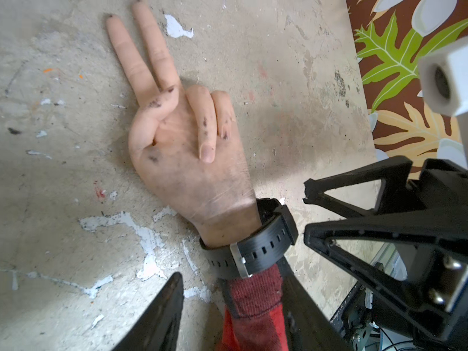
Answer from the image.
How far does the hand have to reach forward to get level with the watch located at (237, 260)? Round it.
Roughly 1 inch
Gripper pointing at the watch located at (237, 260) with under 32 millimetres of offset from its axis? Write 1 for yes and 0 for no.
1
